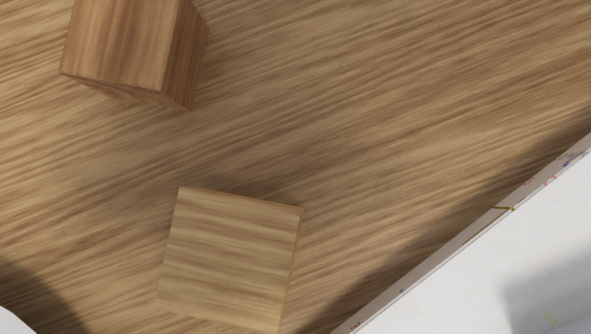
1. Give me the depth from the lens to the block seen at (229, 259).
15.3 cm
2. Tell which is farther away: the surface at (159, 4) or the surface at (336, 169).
The surface at (336, 169)
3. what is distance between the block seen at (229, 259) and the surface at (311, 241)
4.7 cm
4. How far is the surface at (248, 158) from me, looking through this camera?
19.2 cm
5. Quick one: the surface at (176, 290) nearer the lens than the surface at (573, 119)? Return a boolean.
True
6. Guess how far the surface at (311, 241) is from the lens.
18.7 cm
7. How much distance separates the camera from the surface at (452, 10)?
19.2 cm
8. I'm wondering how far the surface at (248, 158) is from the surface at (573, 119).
14.5 cm
